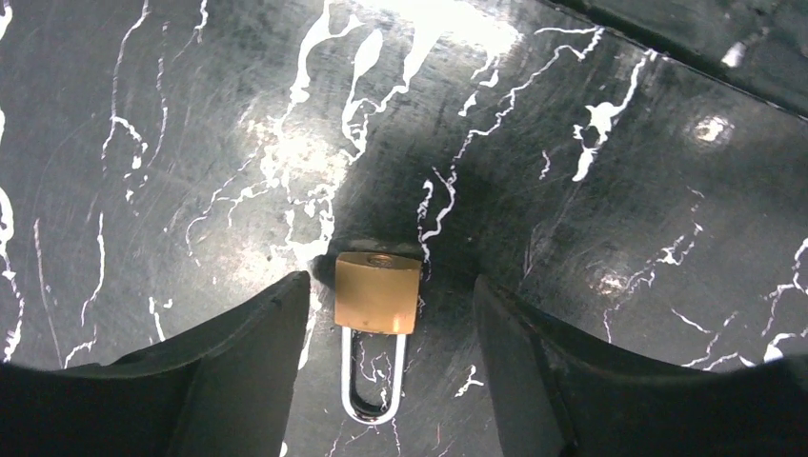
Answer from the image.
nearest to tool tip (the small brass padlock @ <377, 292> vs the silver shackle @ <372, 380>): small brass padlock
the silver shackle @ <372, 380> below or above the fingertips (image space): below
